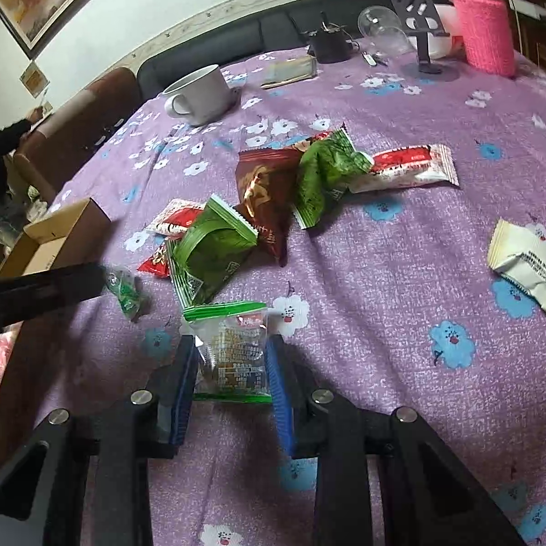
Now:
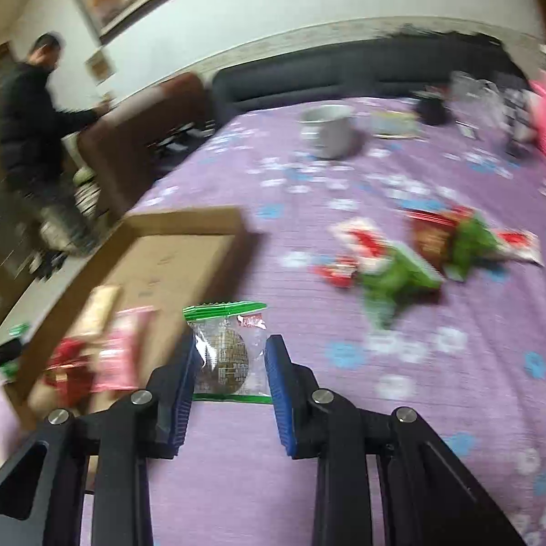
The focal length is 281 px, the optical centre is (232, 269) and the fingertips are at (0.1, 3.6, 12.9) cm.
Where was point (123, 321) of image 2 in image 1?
[9, 330]
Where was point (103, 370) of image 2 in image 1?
out of view
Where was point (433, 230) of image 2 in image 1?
[255, 169]
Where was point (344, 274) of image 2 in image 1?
[163, 249]
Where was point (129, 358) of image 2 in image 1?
[4, 363]
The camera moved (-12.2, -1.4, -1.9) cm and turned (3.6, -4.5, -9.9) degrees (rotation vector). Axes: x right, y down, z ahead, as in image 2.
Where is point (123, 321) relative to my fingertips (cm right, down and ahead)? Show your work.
In image 1: (9, 330)
Lens distortion: too large to triangulate
Depth by eye ≈ 25.6 cm
Right of the camera ≈ -10.5 cm
Down from the camera ≈ 5.0 cm
Offset = (right, down, depth) − fingertips = (-10.5, 5.0, 25.6) − (0.1, 3.6, 12.9) = (-10.6, 1.4, 12.7) cm
Would the fingertips close on that exact spot? no
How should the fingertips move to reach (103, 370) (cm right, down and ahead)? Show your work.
In image 1: out of view, so can't triangulate
Depth by eye ≈ 22.1 cm
Right of the camera ≈ -11.5 cm
Down from the camera ≈ 9.1 cm
Offset = (right, down, depth) − fingertips = (-11.5, 9.1, 22.1) − (0.1, 3.6, 12.9) = (-11.6, 5.5, 9.2) cm
Would the fingertips close on that exact spot? no
